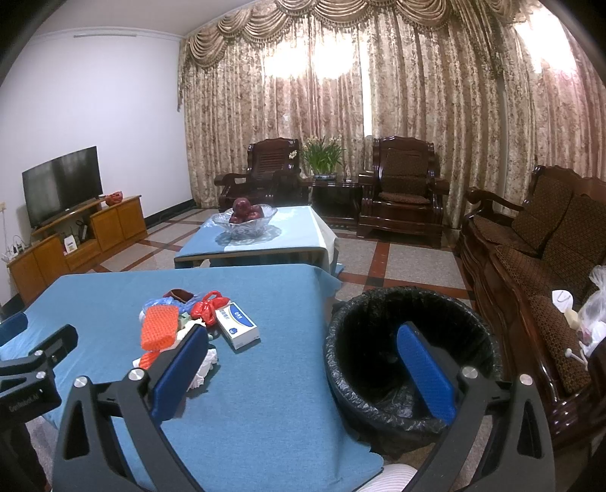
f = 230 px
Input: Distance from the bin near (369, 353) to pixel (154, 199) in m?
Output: 3.91 m.
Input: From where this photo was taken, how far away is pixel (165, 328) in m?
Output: 0.32 m.
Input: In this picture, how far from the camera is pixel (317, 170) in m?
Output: 2.32 m.
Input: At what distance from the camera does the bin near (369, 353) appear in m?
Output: 0.51 m.
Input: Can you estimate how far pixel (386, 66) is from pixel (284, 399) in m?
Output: 3.20 m.
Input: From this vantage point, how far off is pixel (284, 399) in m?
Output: 0.31 m.
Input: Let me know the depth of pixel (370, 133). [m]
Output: 2.45 m.
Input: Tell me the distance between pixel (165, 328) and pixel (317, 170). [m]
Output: 2.28 m.
